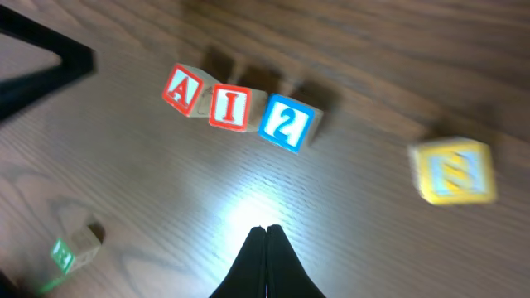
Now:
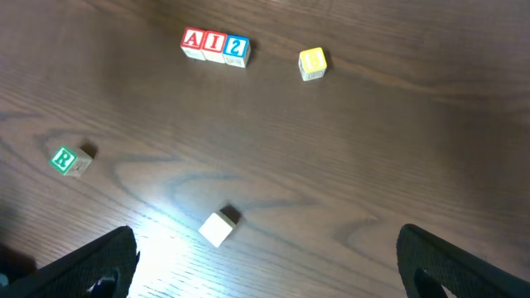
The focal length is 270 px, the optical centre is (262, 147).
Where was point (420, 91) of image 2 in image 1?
out of view
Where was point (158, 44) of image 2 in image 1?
[159, 86]
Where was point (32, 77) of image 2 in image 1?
[34, 125]
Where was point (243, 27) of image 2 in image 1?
[298, 56]
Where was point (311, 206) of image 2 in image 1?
out of view
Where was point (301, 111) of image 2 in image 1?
[402, 250]
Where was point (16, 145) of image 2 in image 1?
[35, 207]
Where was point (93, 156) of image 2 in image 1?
[102, 241]
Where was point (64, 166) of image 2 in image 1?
[64, 264]
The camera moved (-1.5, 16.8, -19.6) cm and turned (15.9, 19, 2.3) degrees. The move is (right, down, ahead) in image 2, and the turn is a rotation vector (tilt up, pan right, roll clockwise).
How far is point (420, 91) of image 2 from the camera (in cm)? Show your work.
In image 1: out of view, so can't triangulate
Estimated depth ≈ 36.9 cm
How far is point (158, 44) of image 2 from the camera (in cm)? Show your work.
In image 1: (159, 86)
Lens distortion: small
With the camera's turn undone = (159, 86) rotated by (-15.9, -19, -2.3) degrees = (39, 165)
Disparity in y = 165 − 44 = 121 px
Pixels from centre = 165 − 147 = 18 px
Depth = (focal length × move down − pixels from centre × move ahead) / disparity = (270 × 16.8 − 18 × (-19.6)) / 121 = (4536 − (-352.8)) / 121 = 4888.8 / 121 = 40.4 cm
